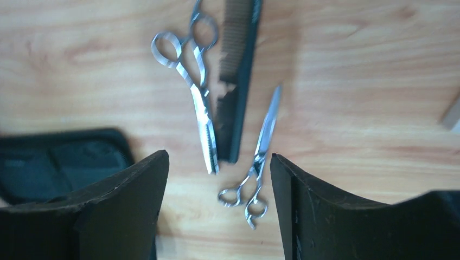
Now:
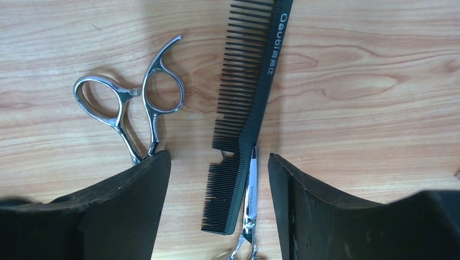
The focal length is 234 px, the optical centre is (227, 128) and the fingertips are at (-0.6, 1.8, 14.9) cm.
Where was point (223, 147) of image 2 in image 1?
[227, 80]
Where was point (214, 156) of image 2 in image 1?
[220, 91]
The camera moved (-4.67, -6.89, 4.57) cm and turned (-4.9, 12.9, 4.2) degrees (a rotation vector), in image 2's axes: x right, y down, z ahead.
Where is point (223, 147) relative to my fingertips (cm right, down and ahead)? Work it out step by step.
Match in image 1: (227, 80)
Lens distortion: small
Without the rotation = (227, 80) rotated by (4.9, -12.9, -4.2) degrees = (168, 59)
Shift in y = 59 − 147 = -88 px
Pixels from centre = 59 − 128 = -69 px
Depth = (focal length × move down − pixels from centre × move ahead) ÷ shift = (234 × (-6.89) − (-69) × 4.57) ÷ (-88) = (-1612.26 − (-315.33)) ÷ (-88) = -1296.93 ÷ (-88) = 14.7 cm
Right of the camera = (x − centre x) × depth ÷ focal length = (223 − 227) × 14.7 ÷ 234 = -0.3 cm
Down from the camera = (y − centre y) × depth ÷ focal length = (147 − 128) × 14.7 ÷ 234 = 1.2 cm
Offset = (right, down, depth) − fingertips = (-0.3, 1.2, 14.7) − (-0.6, 1.8, 14.9) = (0.3, -0.6, -0.2) cm
Between the fingers? yes
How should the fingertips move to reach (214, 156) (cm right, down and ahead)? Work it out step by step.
Match in image 1: (220, 91)
Lens distortion: small
Without the rotation = (220, 91) rotated by (4.9, -12.9, -4.2) degrees = (162, 71)
Shift in y = 71 − 156 = -85 px
Pixels from centre = 71 − 128 = -57 px
Depth = (focal length × move down − pixels from centre × move ahead) ÷ shift = (234 × (-6.89) − (-57) × 4.57) ÷ (-85) = (-1612.26 − (-260.49)) ÷ (-85) = -1351.77 ÷ (-85) = 15.9 cm
Right of the camera = (x − centre x) × depth ÷ focal length = (214 − 227) × 15.9 ÷ 234 = -0.9 cm
Down from the camera = (y − centre y) × depth ÷ focal length = (156 − 128) × 15.9 ÷ 234 = 1.9 cm
Offset = (right, down, depth) − fingertips = (-0.9, 1.9, 15.9) − (-0.6, 1.8, 14.9) = (-0.3, 0.1, 1.0) cm
Between the fingers? maybe
